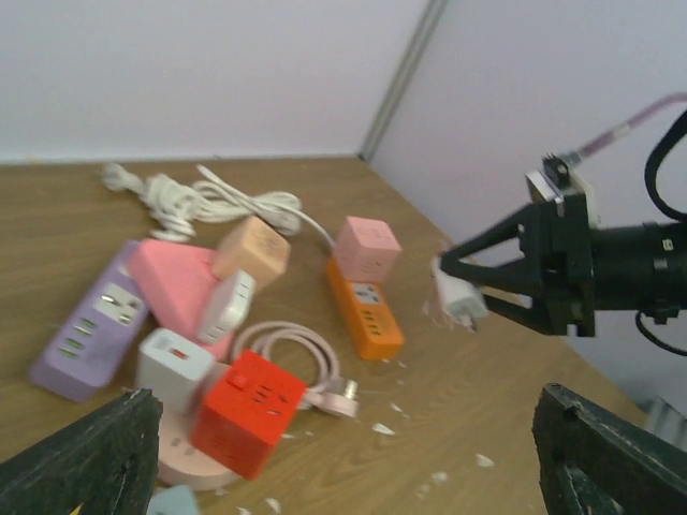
the surface at column 106, row 416-the surface at column 531, row 35 closer to camera: the surface at column 106, row 416
depth at the surface at column 638, row 392: 0.683 meters
the surface at column 580, row 111 distance from the surface at column 516, row 43: 0.163 meters
lens-to-surface at column 516, row 43 distance: 0.714 meters
depth to the surface at column 580, row 111: 0.666 meters
depth reading for the surface at column 227, row 64: 0.623 meters
the surface at column 415, row 295 camera range: 0.624 meters
